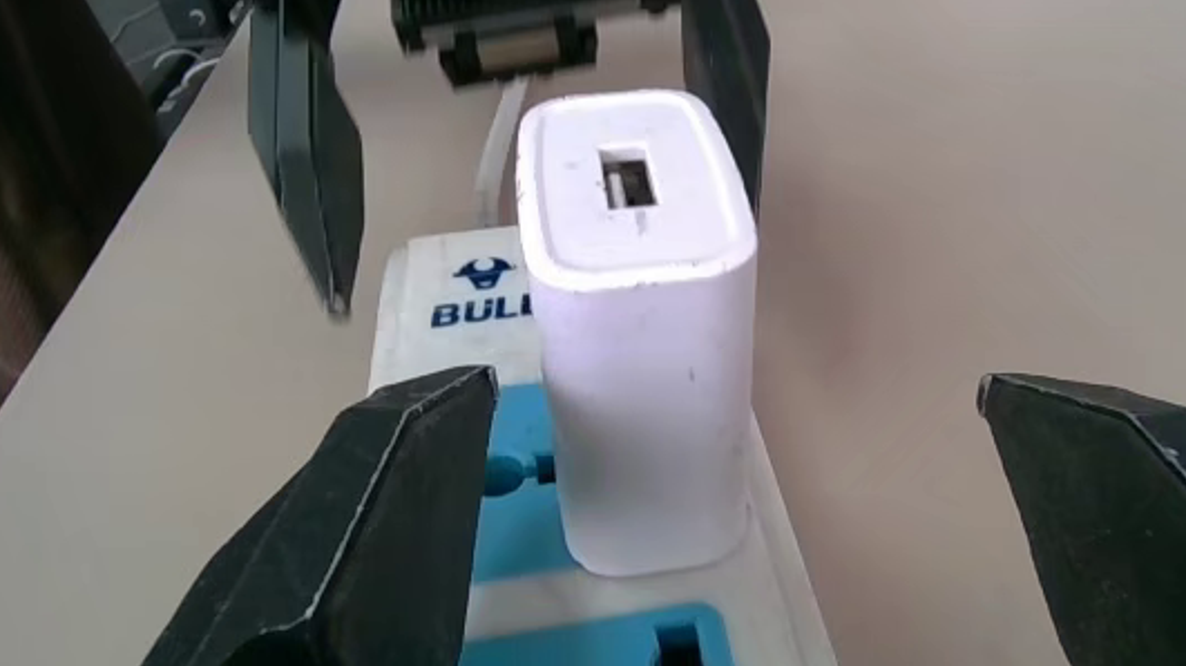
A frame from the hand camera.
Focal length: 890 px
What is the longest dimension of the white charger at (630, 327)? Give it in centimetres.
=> I make the white charger at (630, 327) about 5.9 centimetres.
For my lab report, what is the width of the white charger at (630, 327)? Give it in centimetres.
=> Approximately 2.2 centimetres.
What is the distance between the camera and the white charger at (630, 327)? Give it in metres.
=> Around 0.088 metres.
